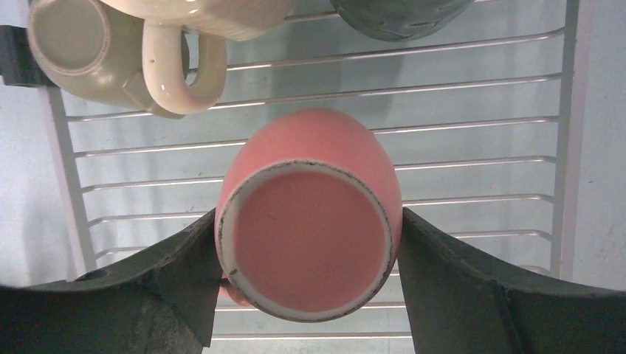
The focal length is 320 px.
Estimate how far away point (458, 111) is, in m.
0.23
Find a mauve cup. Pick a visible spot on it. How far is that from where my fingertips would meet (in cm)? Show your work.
Where the fingertips would meet: at (312, 213), depth ≈ 14.9 cm
Mauve cup: at (309, 214), depth ≈ 10.3 cm
Ahead = object depth - fingertip depth = 10.3 - 14.9 = -4.6 cm
Right of the fingertips ≈ 0.0 cm
Down from the fingertips ≈ -0.5 cm
Distance = sqrt(ahead^2 + right^2 + down^2) = sqrt((-4.6)^2 + 0.0^2 + (-0.5)^2) = 4.6 cm
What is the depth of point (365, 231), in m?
0.10
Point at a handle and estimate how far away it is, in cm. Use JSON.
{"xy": [185, 99], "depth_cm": 14.3}
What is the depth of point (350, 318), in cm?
27.0
